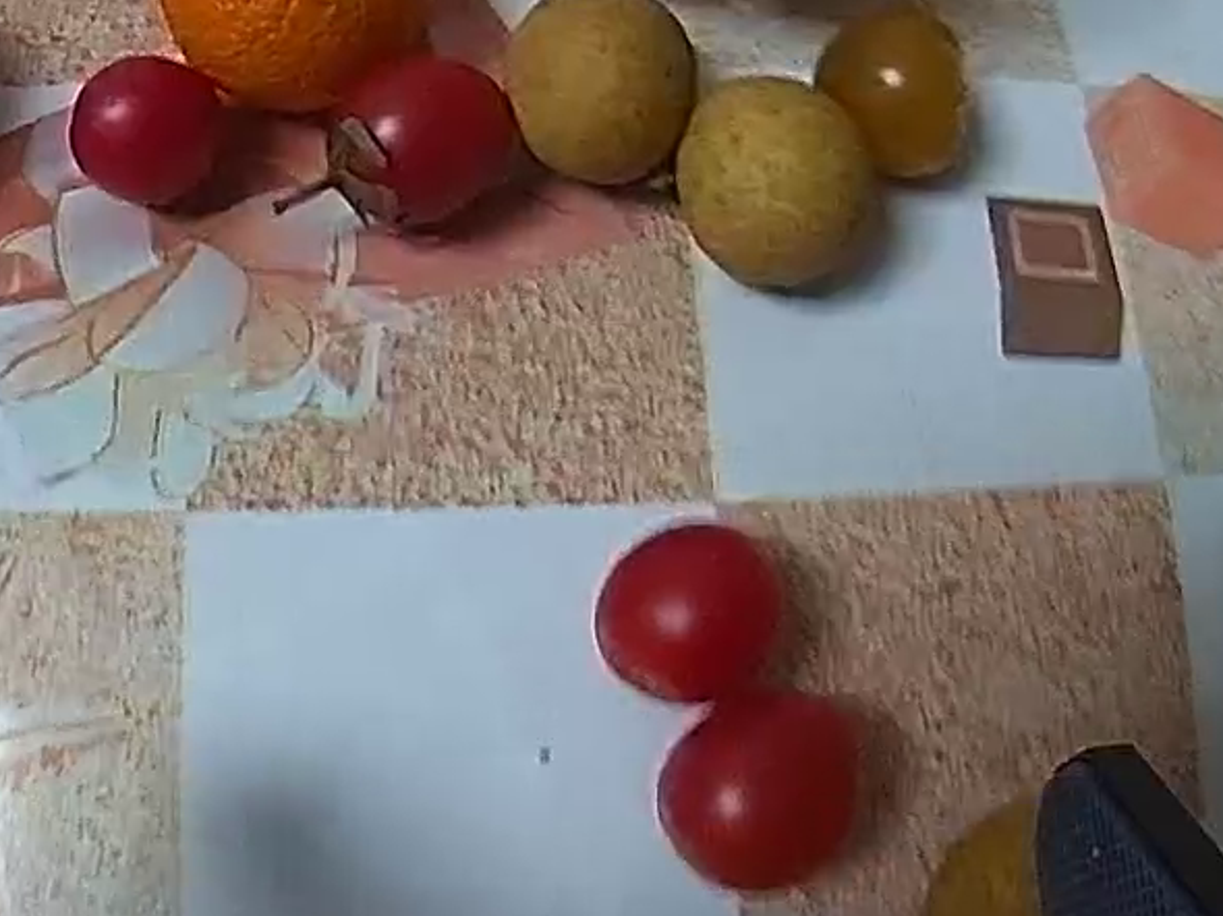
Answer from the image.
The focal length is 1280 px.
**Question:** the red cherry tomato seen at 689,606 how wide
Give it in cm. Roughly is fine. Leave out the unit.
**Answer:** 2

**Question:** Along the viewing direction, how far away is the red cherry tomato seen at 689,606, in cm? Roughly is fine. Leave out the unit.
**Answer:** 14

